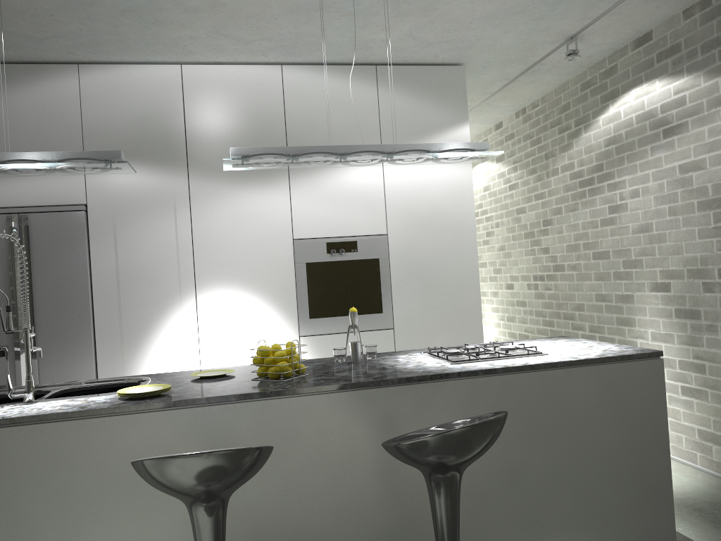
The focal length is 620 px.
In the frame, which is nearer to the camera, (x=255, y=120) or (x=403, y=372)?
(x=403, y=372)

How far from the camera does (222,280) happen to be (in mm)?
4377

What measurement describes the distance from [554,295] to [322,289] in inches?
98.1

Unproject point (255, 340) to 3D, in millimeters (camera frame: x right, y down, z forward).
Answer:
(-744, 495, 4414)

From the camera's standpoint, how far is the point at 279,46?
4202mm

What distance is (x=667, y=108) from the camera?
13.9ft

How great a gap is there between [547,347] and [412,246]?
1594mm

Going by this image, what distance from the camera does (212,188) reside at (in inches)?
172

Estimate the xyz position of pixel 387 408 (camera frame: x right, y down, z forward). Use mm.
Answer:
(115, 584, 2649)

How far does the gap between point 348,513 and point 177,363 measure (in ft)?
6.96

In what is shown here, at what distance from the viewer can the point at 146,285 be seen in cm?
427

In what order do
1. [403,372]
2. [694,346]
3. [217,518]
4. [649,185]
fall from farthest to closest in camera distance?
1. [649,185]
2. [694,346]
3. [403,372]
4. [217,518]

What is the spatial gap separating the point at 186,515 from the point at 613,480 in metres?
1.89

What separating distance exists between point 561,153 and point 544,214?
0.63 metres

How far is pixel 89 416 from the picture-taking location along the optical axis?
2414 mm

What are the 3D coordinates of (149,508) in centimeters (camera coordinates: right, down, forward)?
(-83, 93, 245)

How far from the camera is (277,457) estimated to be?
2.55 m

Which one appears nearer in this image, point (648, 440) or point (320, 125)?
point (648, 440)

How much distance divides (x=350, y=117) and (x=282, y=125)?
1.65ft

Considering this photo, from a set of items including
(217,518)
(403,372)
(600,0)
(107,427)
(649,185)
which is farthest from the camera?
(649,185)

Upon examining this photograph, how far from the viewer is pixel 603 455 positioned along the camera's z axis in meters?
2.85

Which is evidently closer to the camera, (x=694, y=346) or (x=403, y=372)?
(x=403, y=372)

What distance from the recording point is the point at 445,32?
4151 mm
